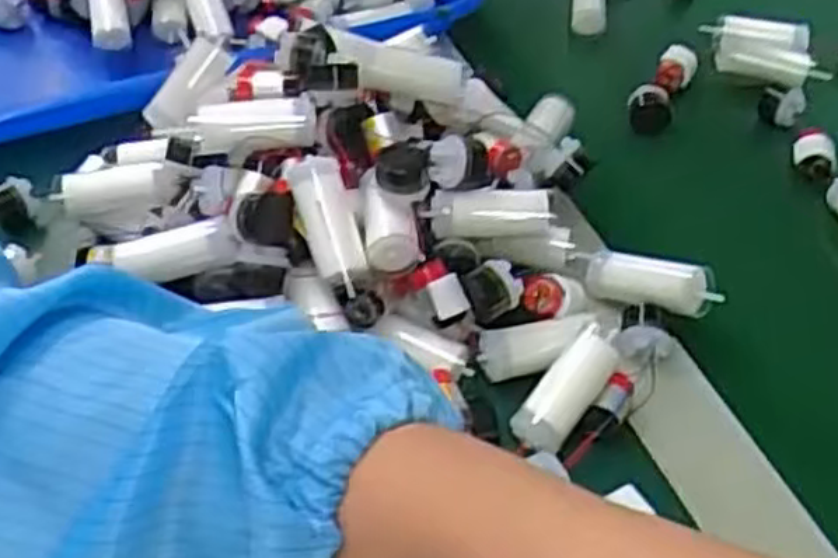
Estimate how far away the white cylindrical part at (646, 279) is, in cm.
42.2
